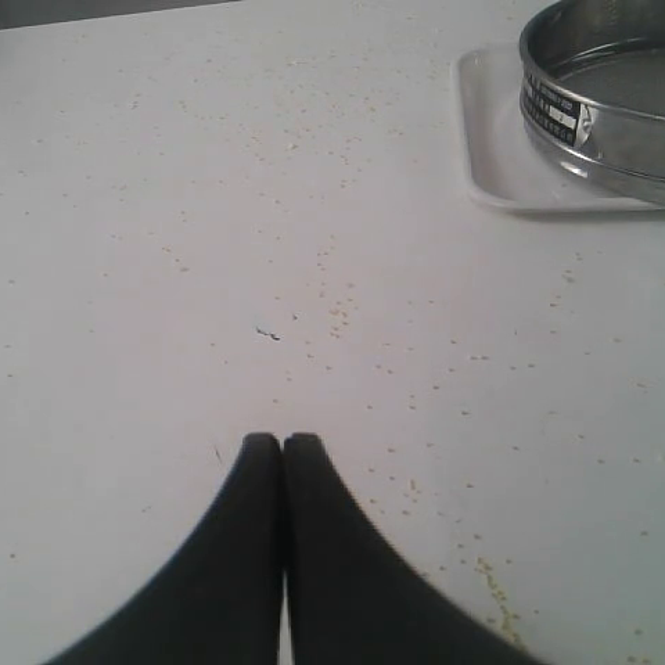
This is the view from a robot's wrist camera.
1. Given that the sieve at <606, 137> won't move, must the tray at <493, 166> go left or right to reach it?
right
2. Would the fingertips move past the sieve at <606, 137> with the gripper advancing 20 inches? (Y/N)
Y
